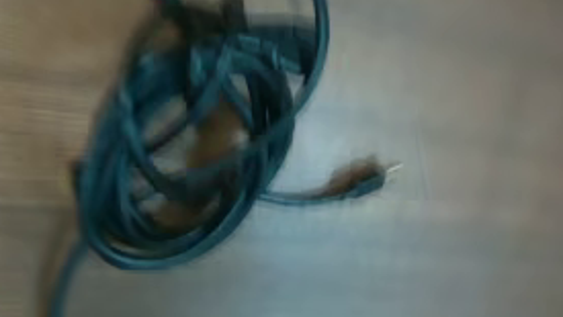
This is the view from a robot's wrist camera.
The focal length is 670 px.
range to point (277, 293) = 0.355 metres.
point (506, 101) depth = 0.439 metres.
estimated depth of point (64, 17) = 0.264 metres.
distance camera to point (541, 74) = 0.454 metres.
